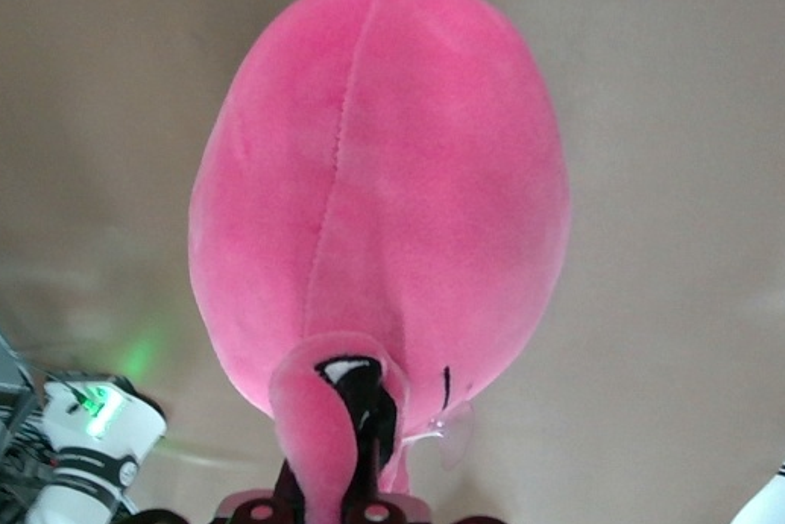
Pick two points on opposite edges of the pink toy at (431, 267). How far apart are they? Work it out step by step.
Physical size ≈ 12.4 cm
Opposite edges: (211, 339), (568, 223)
Size in the image = √((568 − 211)² + (339 − 223)²) = 375 px
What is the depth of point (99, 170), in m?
0.665
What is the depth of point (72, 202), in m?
0.712
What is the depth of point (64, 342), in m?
0.956
